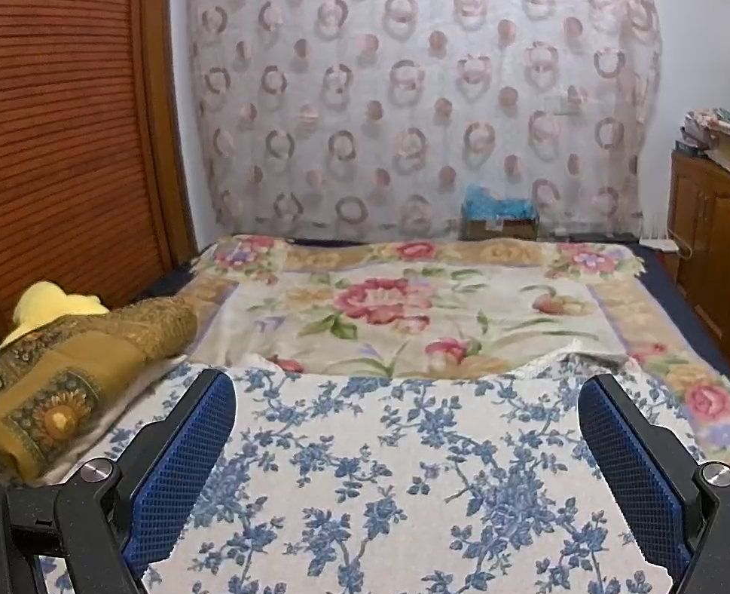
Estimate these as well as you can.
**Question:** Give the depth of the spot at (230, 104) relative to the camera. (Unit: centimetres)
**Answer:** 211 cm

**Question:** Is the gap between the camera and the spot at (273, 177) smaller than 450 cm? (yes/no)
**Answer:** Yes

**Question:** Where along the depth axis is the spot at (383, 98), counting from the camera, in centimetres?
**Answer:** 198 cm

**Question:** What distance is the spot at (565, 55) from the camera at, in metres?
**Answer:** 1.70 m

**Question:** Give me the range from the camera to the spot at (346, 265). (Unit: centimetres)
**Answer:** 145 cm

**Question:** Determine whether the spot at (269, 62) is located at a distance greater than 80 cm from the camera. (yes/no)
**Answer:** Yes

